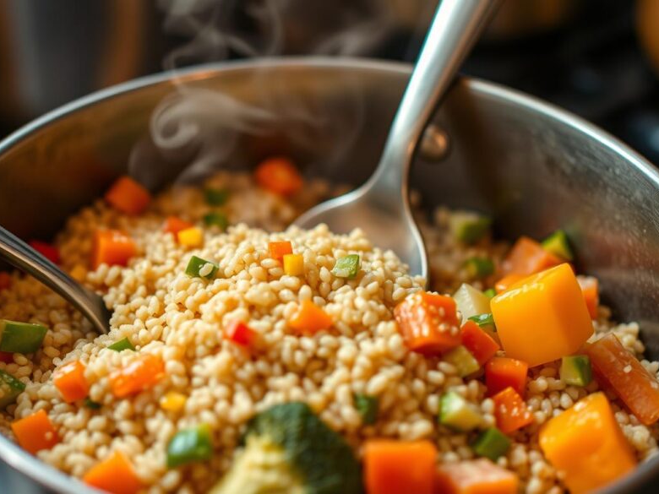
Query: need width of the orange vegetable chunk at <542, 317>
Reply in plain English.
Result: A grasp on the orange vegetable chunk at <542, 317> requires a jaw opening of about 26 mm.
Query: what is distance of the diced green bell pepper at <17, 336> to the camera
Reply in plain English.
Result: Relative to the camera, the diced green bell pepper at <17, 336> sits at a depth of 371 mm.
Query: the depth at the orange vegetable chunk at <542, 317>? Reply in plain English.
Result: The range from the camera to the orange vegetable chunk at <542, 317> is 358 mm.
